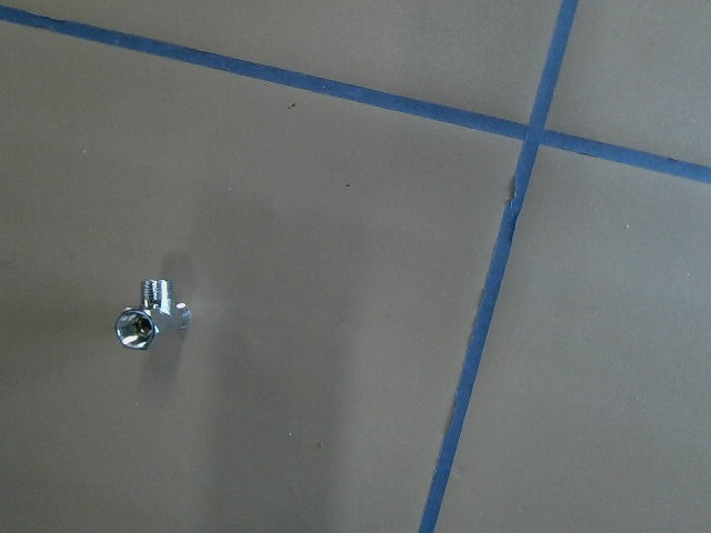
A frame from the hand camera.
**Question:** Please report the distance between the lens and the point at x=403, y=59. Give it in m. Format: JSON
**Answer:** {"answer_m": 0.339}

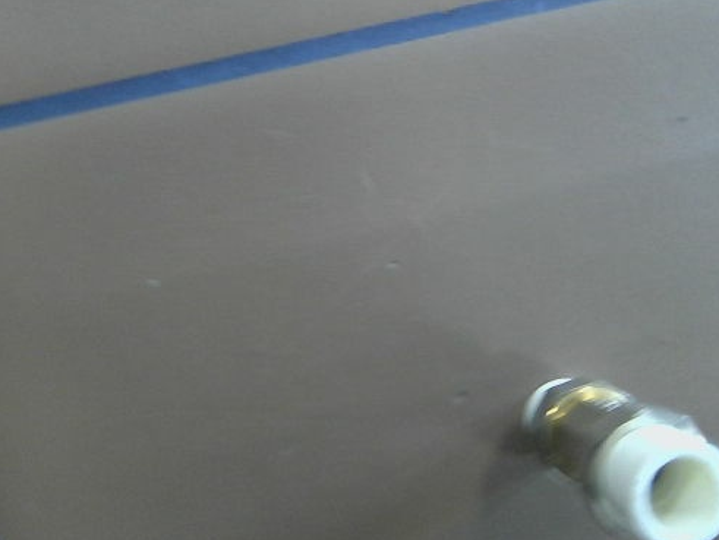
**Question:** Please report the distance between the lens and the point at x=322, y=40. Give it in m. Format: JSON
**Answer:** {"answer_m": 0.287}

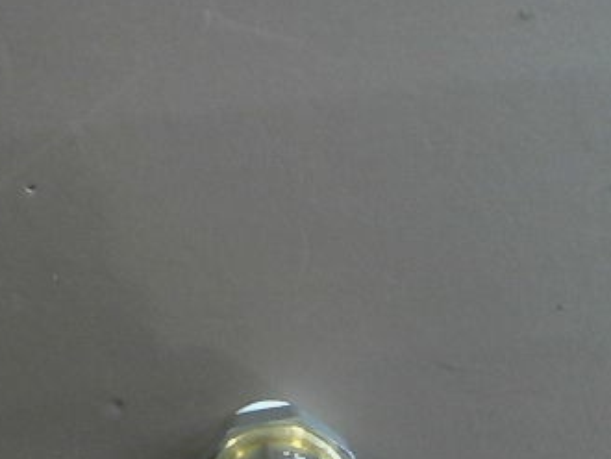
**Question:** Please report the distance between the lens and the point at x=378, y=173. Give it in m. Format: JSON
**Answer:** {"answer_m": 0.240}

